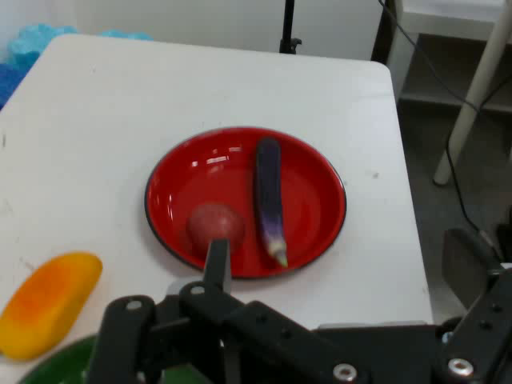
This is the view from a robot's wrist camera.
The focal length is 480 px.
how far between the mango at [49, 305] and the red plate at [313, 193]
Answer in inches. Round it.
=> 13 inches
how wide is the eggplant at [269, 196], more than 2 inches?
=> No
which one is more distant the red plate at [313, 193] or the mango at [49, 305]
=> The red plate
